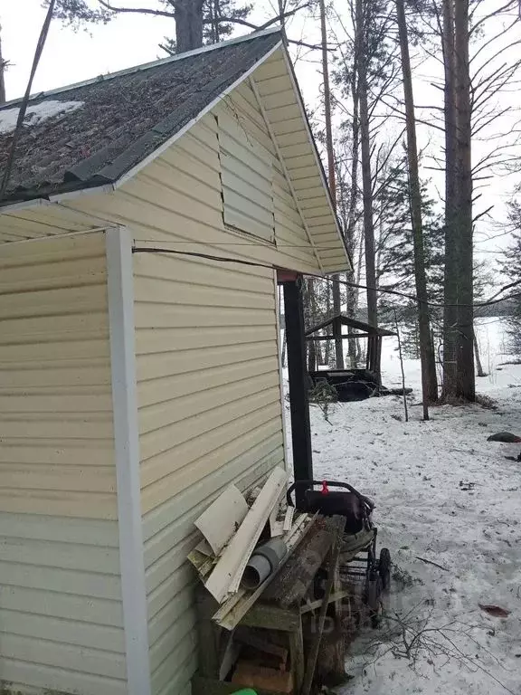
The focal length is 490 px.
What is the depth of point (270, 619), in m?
2.986
